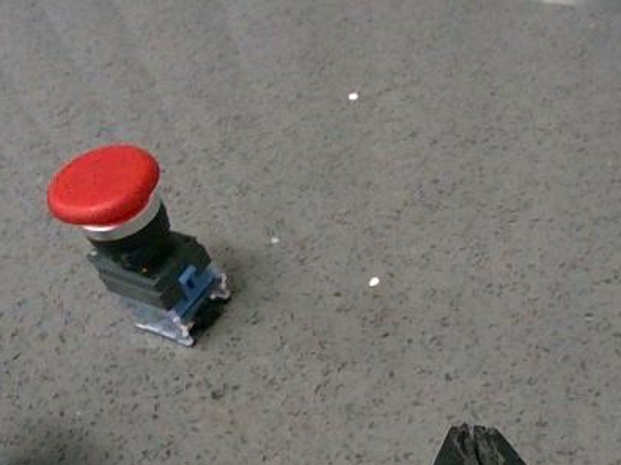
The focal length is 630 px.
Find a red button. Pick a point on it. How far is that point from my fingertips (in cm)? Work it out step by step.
Where the fingertips would meet: pixel (449, 446), depth ≈ 10.0 cm
Red button: pixel (104, 187), depth ≈ 20.9 cm
Ahead = object depth - fingertip depth = 20.9 - 10.0 = 10.9 cm
Right of the fingertips ≈ -10.7 cm
Down from the fingertips ≈ -6.2 cm
Straight-line distance = √(ahead² + right² + down²) = √(10.9² + (-10.7)² + (-6.2)²) = 16.5 cm
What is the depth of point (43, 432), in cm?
24.5
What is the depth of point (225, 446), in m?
0.233
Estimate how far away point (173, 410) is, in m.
0.245
